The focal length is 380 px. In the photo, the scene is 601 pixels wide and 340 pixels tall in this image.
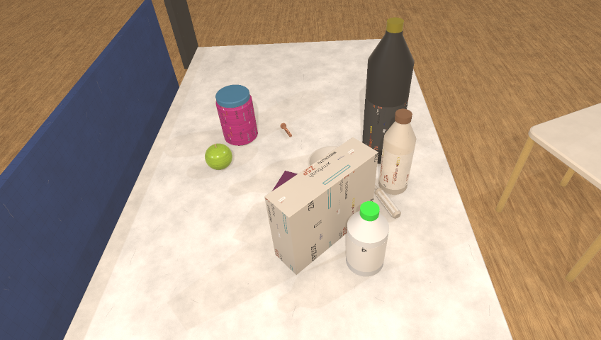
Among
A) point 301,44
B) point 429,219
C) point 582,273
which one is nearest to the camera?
point 429,219

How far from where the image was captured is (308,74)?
117.1cm

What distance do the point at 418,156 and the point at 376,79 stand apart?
0.241 m

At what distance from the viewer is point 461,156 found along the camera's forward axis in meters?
2.013

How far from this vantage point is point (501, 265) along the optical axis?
60.98 inches

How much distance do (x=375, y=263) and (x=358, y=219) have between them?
9.3 centimetres

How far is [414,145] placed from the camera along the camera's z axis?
724 millimetres

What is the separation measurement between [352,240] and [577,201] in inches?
64.66

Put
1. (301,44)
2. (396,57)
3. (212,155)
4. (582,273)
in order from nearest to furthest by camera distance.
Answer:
(396,57), (212,155), (301,44), (582,273)

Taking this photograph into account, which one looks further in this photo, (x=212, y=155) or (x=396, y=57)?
(x=212, y=155)

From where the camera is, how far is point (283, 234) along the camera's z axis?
0.621m

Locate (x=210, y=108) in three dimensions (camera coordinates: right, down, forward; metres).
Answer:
(-0.251, -0.174, 1.074)

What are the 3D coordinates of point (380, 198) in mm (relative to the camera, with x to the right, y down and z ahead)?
(163, 58, 779)

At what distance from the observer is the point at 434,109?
232.3 centimetres

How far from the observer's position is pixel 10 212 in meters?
0.667

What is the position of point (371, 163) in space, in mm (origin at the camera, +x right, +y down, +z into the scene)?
(121, -12, 661)

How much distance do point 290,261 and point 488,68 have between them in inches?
98.27

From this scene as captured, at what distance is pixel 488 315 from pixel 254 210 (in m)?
0.460

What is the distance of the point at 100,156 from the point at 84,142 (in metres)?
0.068

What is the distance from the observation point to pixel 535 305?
1422 millimetres

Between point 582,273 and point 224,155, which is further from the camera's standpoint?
point 582,273

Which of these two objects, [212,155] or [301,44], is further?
[301,44]

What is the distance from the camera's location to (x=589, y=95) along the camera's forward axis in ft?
7.650
